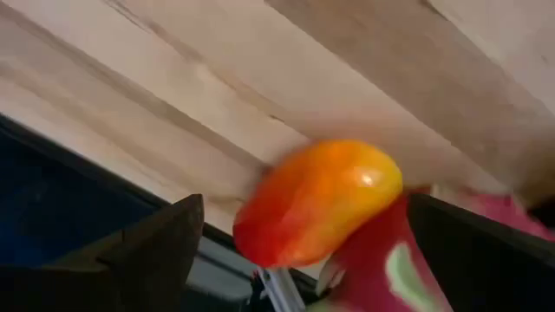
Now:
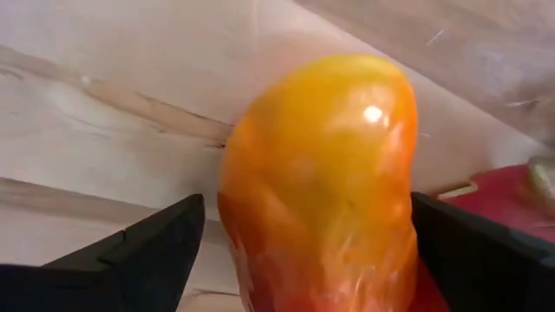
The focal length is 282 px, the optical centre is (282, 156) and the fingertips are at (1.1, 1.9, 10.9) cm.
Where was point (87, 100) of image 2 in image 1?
[214, 78]
